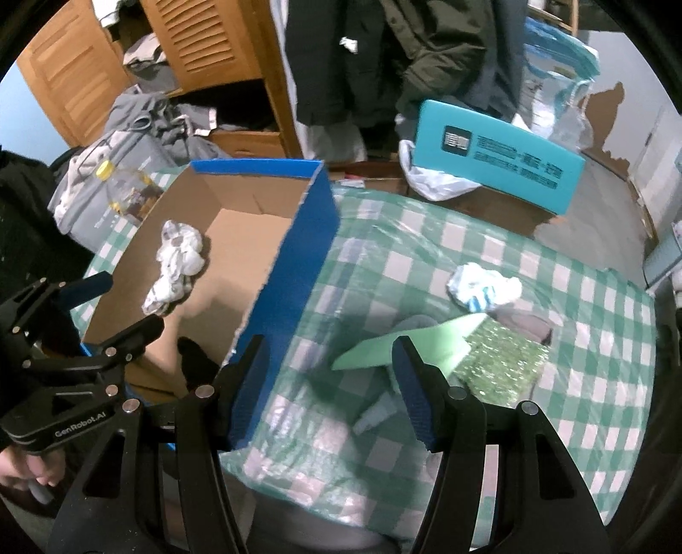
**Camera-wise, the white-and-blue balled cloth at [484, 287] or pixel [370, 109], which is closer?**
white-and-blue balled cloth at [484, 287]

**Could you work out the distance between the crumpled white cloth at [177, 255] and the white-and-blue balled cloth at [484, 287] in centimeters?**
37.9

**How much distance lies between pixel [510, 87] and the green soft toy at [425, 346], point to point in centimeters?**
45.0

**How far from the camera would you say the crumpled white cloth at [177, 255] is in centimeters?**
31.3

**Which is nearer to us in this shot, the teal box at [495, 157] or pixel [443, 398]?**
pixel [443, 398]

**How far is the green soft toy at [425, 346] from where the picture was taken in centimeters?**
22.1

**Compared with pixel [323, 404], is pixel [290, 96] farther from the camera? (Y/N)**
Y

